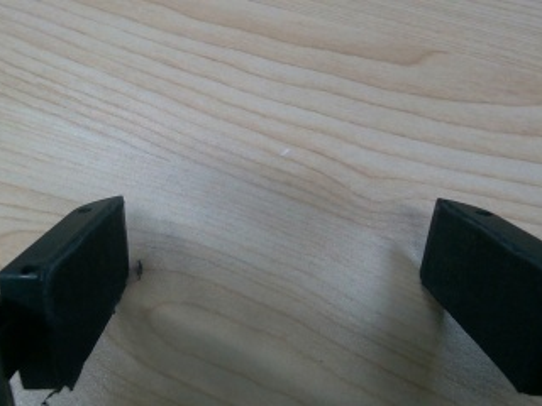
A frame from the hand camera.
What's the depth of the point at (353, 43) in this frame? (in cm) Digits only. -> 14.7
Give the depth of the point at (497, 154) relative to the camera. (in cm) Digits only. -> 12.9
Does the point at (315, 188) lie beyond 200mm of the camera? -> no
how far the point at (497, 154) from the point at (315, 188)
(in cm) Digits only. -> 6.3
